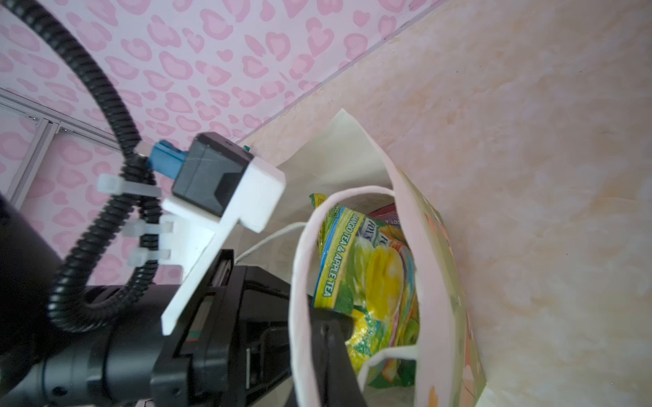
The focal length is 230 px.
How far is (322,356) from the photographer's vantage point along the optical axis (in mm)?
73

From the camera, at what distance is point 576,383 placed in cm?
23.3

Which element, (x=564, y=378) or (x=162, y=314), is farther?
(x=564, y=378)

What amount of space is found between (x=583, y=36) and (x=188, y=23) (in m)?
0.68

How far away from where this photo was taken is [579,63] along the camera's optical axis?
0.30 meters

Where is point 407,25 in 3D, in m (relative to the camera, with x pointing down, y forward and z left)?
(-0.368, 0.499, -0.184)

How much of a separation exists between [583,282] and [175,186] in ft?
1.28

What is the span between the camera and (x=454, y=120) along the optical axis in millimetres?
374

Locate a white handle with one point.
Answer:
(300,267)

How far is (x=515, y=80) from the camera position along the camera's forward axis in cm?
33.8

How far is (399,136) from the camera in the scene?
0.42m

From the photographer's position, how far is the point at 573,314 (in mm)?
247

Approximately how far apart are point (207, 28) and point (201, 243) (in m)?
0.58

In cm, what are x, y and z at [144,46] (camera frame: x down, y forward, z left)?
(-34.2, 52.6, 41.3)

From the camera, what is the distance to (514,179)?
0.31 m

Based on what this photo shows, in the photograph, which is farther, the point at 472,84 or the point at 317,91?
the point at 317,91

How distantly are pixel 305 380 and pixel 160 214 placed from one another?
0.10 metres

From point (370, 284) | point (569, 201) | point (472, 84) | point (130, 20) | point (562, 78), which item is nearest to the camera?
point (370, 284)

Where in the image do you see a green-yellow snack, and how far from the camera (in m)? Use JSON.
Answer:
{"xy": [370, 267], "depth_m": 0.165}
